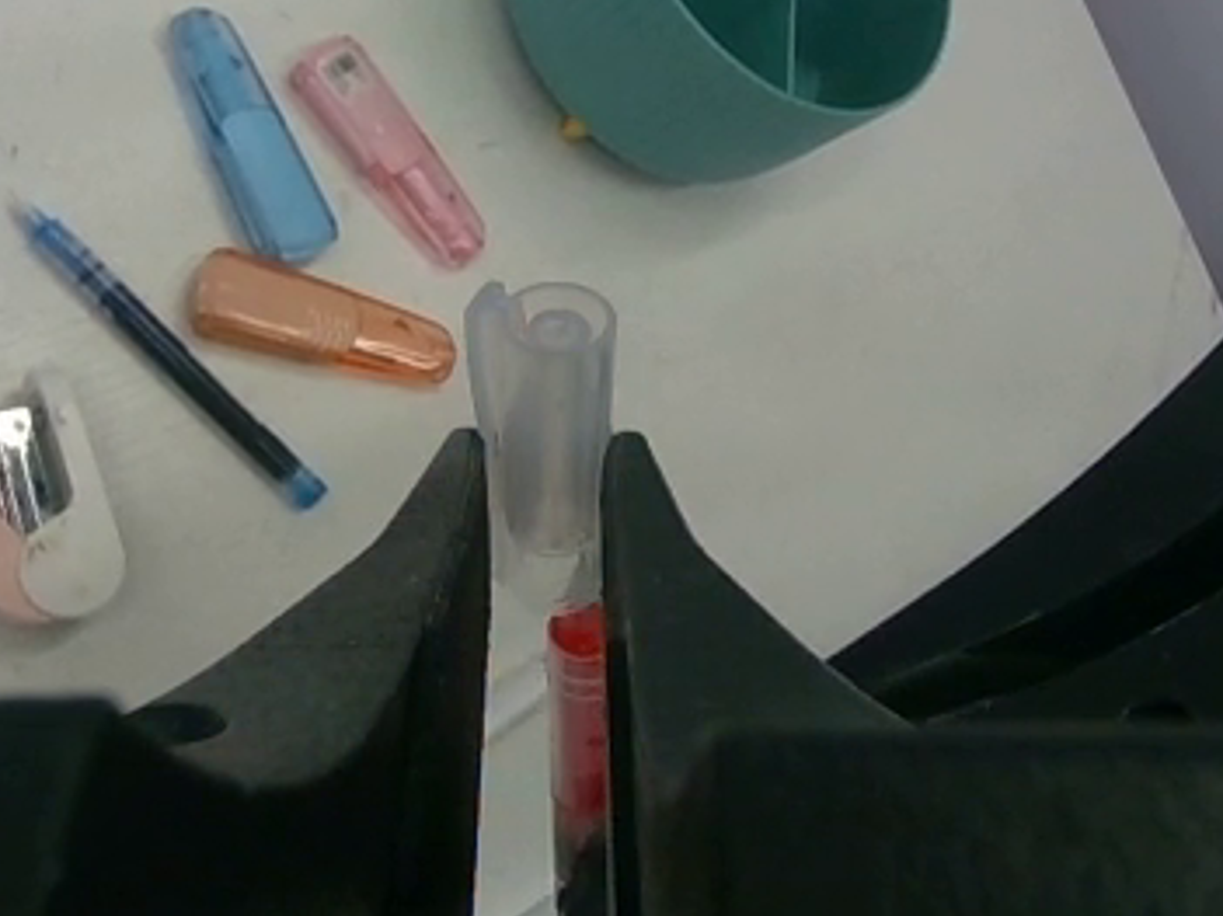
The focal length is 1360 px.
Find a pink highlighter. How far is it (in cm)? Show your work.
Position in the image: (391, 151)
Opposite edges: (311, 49), (473, 259)
Size in pixels = √((473 − 311)² + (259 − 49)²) = 265 px
Physical size ≈ 8.5 cm
Distance from the camera = focal length × physical size / size in pixels = 1360 × 8.5 / 265 = 43.6 cm
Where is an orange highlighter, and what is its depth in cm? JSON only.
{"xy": [318, 318], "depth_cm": 41.1}
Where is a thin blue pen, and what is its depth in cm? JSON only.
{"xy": [165, 353], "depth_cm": 38.7}
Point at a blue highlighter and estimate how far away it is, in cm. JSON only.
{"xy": [245, 130], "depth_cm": 41.4}
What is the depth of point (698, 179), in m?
0.502
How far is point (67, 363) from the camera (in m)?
0.377
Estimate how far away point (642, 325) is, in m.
0.495
